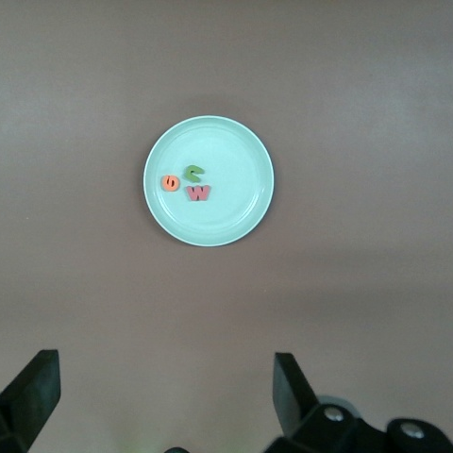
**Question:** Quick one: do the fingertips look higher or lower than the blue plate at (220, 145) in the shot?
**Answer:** Lower

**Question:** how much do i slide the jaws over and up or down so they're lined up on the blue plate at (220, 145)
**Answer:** Right: 56 millimeters and up: 139 millimeters

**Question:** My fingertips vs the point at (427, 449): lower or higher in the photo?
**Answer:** Higher

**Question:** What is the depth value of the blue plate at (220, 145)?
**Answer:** 567 millimeters

